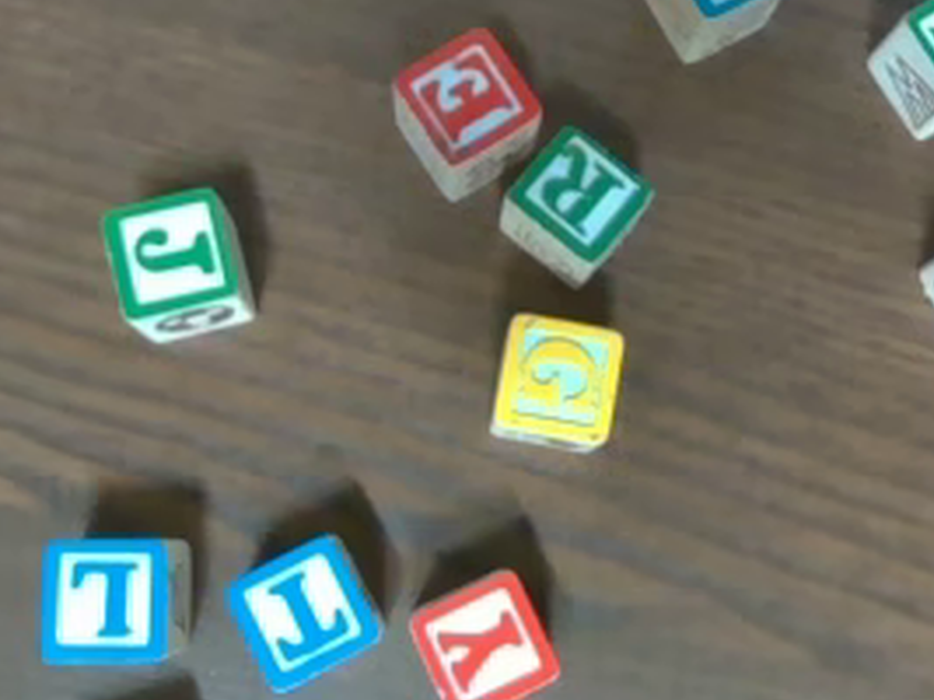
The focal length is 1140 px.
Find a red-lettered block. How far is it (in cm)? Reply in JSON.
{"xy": [484, 642], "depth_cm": 28.6}
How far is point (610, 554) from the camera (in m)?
0.32
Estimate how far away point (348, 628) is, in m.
0.28
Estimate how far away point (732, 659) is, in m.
0.32
